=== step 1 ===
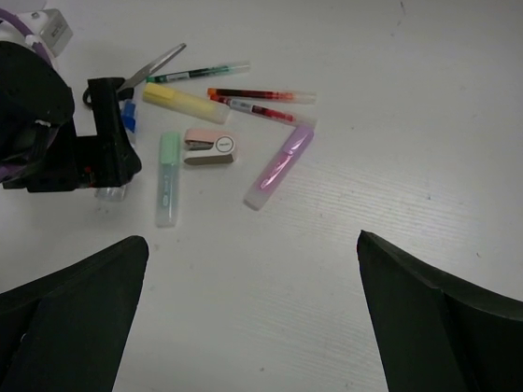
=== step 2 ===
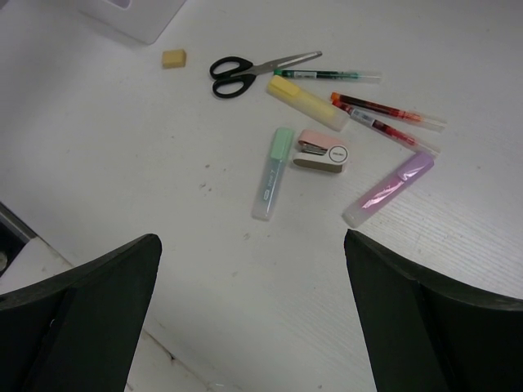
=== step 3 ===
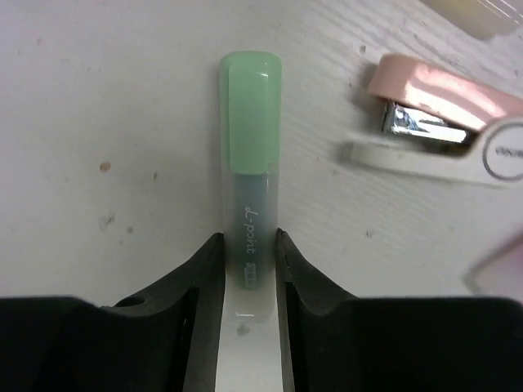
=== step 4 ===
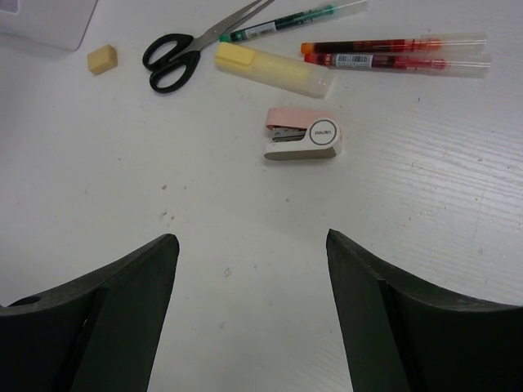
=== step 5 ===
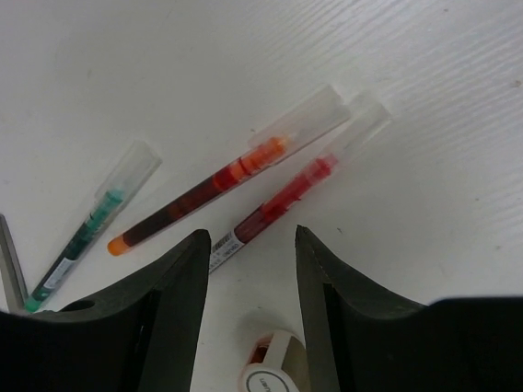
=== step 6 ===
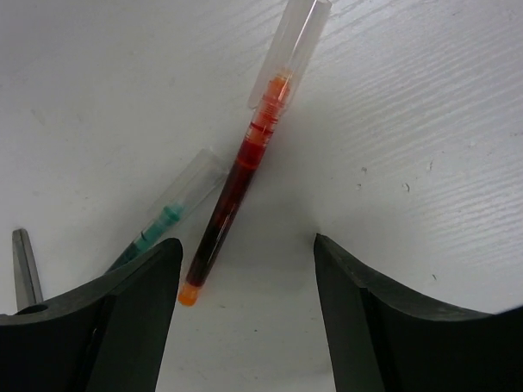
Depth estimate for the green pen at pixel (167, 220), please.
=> The depth at the green pen at pixel (167, 220) is 156 millimetres.
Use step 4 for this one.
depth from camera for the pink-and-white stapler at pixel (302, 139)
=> From where the picture was taken, the pink-and-white stapler at pixel (302, 139) is about 258 millimetres away.
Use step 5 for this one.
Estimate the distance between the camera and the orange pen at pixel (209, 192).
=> The distance from the camera to the orange pen at pixel (209, 192) is 170 millimetres.
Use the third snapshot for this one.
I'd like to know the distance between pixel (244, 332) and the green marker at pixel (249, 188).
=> Between pixel (244, 332) and the green marker at pixel (249, 188), the distance is 88 millimetres.
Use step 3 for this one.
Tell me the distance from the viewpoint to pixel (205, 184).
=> From where the picture was taken, pixel (205, 184) is about 151 millimetres away.
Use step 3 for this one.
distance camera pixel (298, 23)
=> The image puts pixel (298, 23) at a depth of 131 millimetres.
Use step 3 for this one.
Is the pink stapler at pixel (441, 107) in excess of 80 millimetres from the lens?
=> Yes
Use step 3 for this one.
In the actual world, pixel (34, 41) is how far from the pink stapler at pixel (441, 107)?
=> Pixel (34, 41) and the pink stapler at pixel (441, 107) sit about 167 millimetres from each other.
